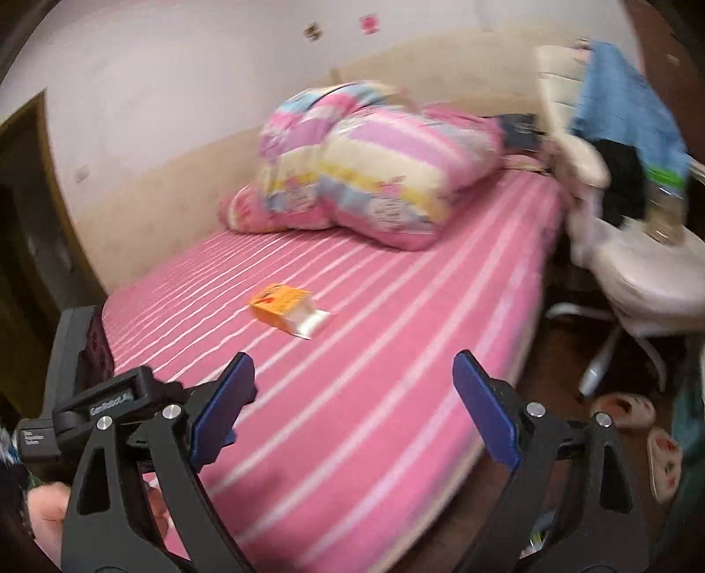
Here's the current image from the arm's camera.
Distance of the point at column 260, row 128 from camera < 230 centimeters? yep
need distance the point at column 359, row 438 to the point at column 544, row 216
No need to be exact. 73 centimeters
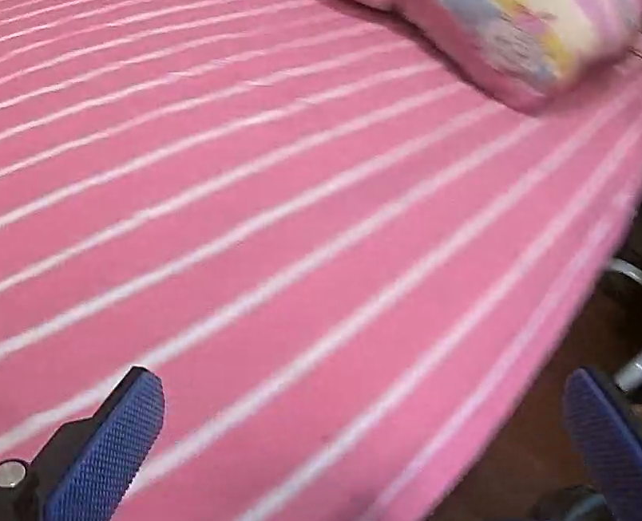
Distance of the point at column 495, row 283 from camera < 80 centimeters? yep
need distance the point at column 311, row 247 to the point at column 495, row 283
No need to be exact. 18 centimeters
